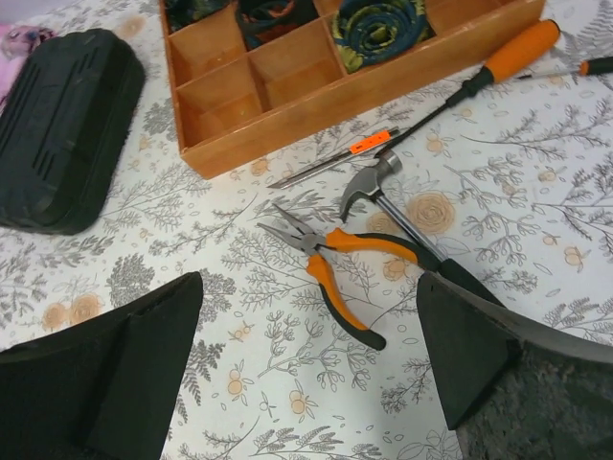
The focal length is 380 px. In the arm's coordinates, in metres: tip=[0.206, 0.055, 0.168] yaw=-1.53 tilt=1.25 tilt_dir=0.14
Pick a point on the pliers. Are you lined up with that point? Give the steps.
Pliers: at (337, 240)
Spot straight below the gripper: (368, 324)
Error right in the picture ≈ -0.022 m
Error up in the picture ≈ 0.069 m
Picture right, in the arm's axes = (cos(yaw), sin(yaw)) = (cos(-1.53), sin(-1.53)) = (0.041, -0.999)
Picture up, in the arm's axes = (-sin(yaw), cos(yaw)) = (0.999, 0.041)
Move = error right · picture right + error up · picture up = -0.022 · (0.041, -0.999) + 0.069 · (0.999, 0.041) = (0.068, 0.025) m
Target = tip + move = (0.206, 0.055) + (0.068, 0.025) = (0.274, 0.080) m
Distance to move = √(0.068² + 0.025²) = 0.072 m
Lined up (within 0.02 m)? 0.072 ≥ 0.02, so no
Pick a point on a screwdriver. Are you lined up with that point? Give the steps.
Screwdriver: at (518, 53)
Spot straight below the gripper: (368, 324)
Error right in the picture ≈ 0.141 m
Error up in the picture ≈ 0.220 m
Picture right, in the arm's axes = (cos(yaw), sin(yaw)) = (cos(-1.53), sin(-1.53)) = (0.041, -0.999)
Picture up, in the arm's axes = (-sin(yaw), cos(yaw)) = (0.999, 0.041)
Move = error right · picture right + error up · picture up = 0.141 · (0.041, -0.999) + 0.220 · (0.999, 0.041) = (0.226, -0.132) m
Target = tip + move = (0.206, 0.055) + (0.226, -0.132) = (0.432, -0.077) m
Distance to move = √(0.226² + (-0.132)²) = 0.262 m
Lined up (within 0.02 m)? 0.262 ≥ 0.02, so no
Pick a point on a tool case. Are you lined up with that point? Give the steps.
Tool case: at (75, 91)
Spot straight below the gripper: (368, 324)
Error right in the picture ≈ -0.300 m
Error up in the picture ≈ 0.255 m
Picture right, in the arm's axes = (cos(yaw), sin(yaw)) = (cos(-1.53), sin(-1.53)) = (0.041, -0.999)
Picture up, in the arm's axes = (-sin(yaw), cos(yaw)) = (0.999, 0.041)
Move = error right · picture right + error up · picture up = -0.300 · (0.041, -0.999) + 0.255 · (0.999, 0.041) = (0.242, 0.310) m
Target = tip + move = (0.206, 0.055) + (0.242, 0.310) = (0.448, 0.365) m
Distance to move = √(0.242² + 0.310²) = 0.393 m
Lined up (within 0.02 m)? 0.393 ≥ 0.02, so no
